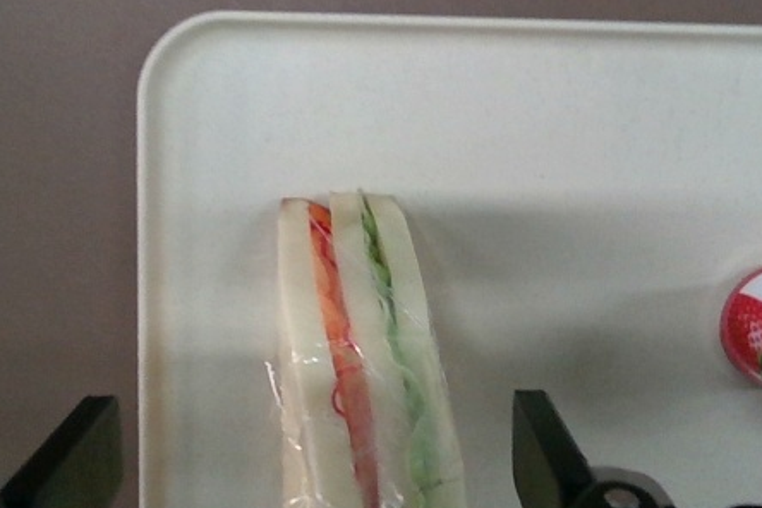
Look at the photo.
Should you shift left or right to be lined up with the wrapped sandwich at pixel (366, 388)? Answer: I'm going with right.
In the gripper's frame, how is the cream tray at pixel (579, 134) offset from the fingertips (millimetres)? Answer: Shift 98 mm right, 45 mm up and 105 mm forward.
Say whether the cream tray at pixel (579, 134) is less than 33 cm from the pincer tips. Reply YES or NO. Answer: YES
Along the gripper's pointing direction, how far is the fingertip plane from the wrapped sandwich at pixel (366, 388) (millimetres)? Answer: Close to 14 mm.
